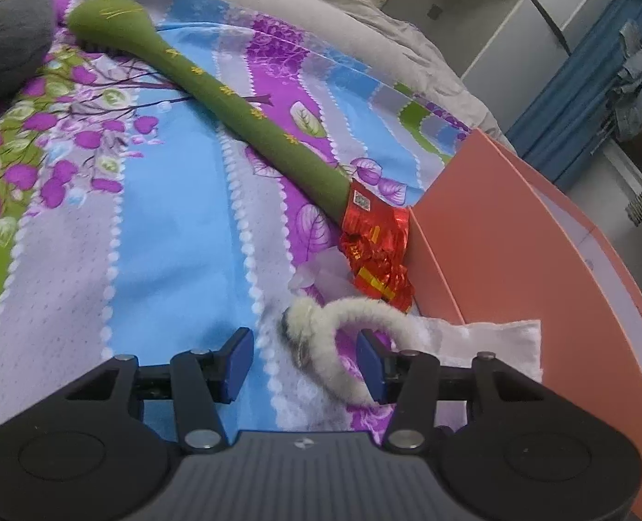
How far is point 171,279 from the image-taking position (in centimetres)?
15.8

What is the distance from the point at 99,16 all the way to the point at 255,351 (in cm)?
36.4

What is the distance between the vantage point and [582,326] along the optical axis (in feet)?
0.45

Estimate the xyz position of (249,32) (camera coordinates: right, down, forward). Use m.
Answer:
(-0.084, -0.281, 0.352)

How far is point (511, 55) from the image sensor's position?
1.53 m

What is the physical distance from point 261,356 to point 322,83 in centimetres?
38.8

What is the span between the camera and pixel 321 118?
356 millimetres

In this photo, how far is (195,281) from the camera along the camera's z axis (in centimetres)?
16.6

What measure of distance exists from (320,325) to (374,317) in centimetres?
2.9

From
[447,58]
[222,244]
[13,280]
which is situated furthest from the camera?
[447,58]

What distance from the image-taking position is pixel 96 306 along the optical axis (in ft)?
0.42

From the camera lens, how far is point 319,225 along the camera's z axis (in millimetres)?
252

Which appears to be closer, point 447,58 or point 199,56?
point 199,56

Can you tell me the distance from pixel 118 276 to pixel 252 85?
0.887ft

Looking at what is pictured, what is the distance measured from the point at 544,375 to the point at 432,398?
0.413 ft

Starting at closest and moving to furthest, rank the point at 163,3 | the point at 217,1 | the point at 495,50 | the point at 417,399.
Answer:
1. the point at 417,399
2. the point at 163,3
3. the point at 217,1
4. the point at 495,50

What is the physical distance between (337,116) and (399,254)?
0.703 ft

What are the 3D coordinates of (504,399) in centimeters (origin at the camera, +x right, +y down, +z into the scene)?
(4.7, 3.5, 7.4)

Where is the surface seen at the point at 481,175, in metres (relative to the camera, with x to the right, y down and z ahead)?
(0.110, -0.057, 0.214)

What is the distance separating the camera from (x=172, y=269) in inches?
6.39

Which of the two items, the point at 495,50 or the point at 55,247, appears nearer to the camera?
the point at 55,247

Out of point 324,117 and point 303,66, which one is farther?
point 303,66

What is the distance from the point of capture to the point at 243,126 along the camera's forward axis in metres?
0.26
